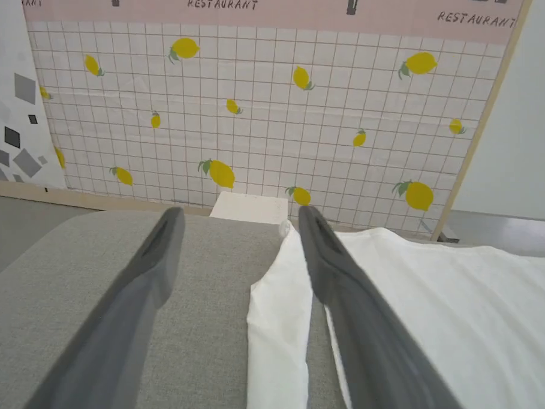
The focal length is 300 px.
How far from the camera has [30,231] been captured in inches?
35.34

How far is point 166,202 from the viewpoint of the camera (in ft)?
3.261

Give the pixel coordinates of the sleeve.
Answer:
[276,325]

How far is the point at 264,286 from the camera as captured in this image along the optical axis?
1.017ft

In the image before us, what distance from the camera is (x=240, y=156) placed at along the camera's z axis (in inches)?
35.39

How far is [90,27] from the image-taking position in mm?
720

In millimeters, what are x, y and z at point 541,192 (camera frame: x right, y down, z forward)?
(928, -41, 1115)

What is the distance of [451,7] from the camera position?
70.0 centimetres

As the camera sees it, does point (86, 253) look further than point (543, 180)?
No

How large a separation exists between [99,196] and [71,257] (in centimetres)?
78.1

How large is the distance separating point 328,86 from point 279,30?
0.190 metres

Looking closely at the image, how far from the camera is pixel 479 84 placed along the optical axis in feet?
2.547

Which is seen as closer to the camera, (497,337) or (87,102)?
(497,337)

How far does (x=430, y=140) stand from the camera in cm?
85.0

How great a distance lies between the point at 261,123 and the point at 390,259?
0.580 m

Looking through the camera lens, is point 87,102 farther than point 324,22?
Yes

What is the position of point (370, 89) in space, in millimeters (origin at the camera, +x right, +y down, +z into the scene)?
(249, -299, 793)

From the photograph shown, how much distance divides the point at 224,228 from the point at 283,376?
8.84 inches
